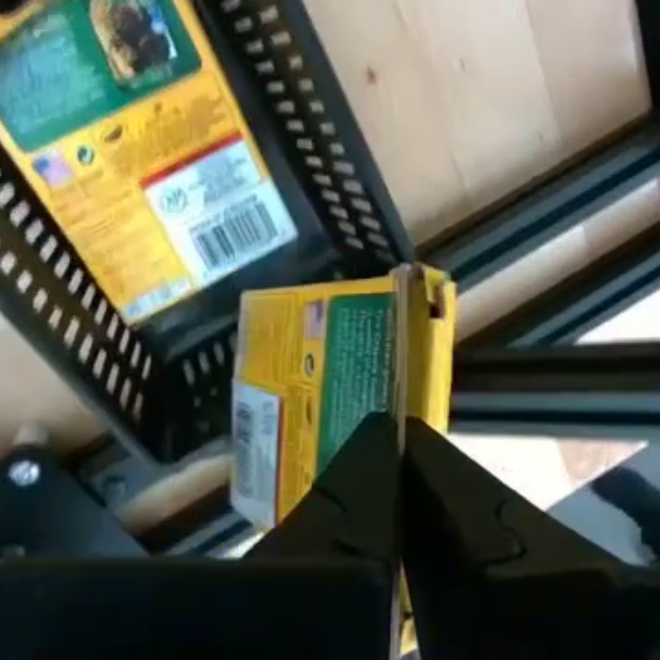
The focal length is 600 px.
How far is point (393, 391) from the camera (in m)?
0.104
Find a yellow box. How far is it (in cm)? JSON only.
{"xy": [88, 74], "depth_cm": 19.1}
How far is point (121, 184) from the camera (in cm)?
20.8
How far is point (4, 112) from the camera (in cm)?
18.8
